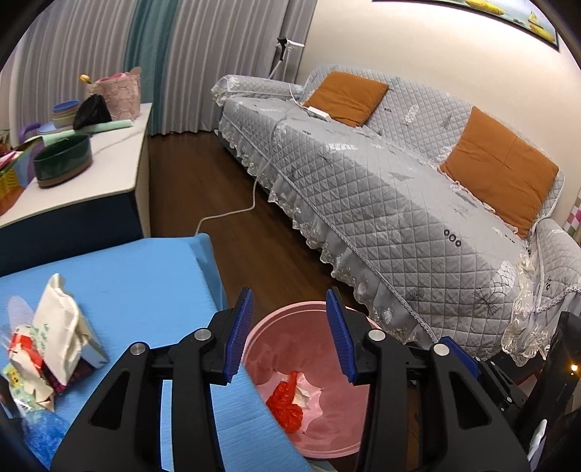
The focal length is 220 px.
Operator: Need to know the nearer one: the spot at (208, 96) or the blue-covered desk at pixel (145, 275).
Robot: the blue-covered desk at pixel (145, 275)
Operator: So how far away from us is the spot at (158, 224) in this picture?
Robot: It's roughly 81.7 centimetres from the lens.
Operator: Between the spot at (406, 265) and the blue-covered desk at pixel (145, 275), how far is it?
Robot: Looks like 53.3 centimetres.
